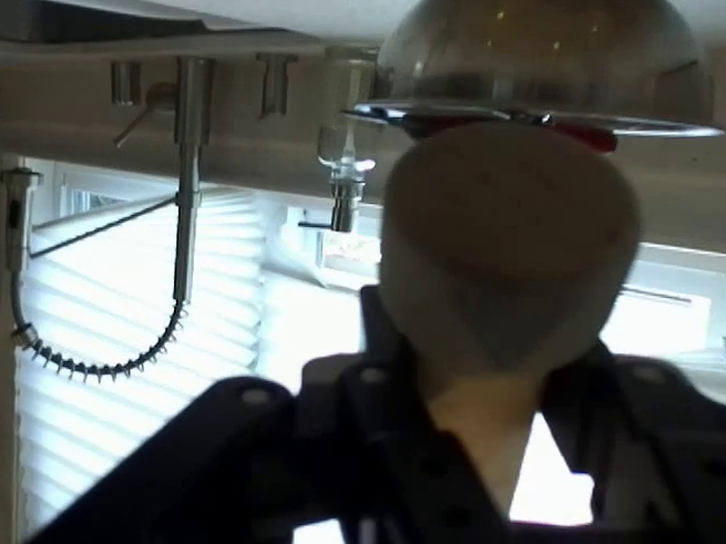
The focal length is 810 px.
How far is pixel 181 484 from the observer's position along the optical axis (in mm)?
97

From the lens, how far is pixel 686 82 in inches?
15.83

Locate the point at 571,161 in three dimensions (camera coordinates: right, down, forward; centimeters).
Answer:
(3.1, -1.7, 12.5)

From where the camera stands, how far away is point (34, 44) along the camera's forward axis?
1173 millimetres

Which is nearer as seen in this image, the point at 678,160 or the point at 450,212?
the point at 450,212

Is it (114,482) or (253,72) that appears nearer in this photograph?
(114,482)

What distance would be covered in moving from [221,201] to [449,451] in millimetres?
1106

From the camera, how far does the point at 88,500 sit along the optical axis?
0.095 meters

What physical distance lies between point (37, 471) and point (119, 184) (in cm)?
63.7

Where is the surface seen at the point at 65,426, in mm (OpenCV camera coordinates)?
(-552, 286, 1492)

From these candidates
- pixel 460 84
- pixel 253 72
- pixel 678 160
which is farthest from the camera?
pixel 253 72

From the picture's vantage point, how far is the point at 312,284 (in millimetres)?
1118

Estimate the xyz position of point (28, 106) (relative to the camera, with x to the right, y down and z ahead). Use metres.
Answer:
(-0.579, -0.286, 1.362)

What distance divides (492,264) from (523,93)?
289 mm

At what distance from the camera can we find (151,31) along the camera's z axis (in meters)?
1.023

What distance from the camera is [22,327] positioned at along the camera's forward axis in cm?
107.8

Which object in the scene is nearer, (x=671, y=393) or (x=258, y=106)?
(x=671, y=393)

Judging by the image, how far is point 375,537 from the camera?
0.347ft

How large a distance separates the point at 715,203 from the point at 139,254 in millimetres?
840

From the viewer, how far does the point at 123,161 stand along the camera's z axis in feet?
4.068

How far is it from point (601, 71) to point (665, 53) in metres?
0.038

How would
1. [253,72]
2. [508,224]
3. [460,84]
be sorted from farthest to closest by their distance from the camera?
[253,72] > [460,84] > [508,224]

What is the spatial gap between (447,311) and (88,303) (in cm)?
133.5
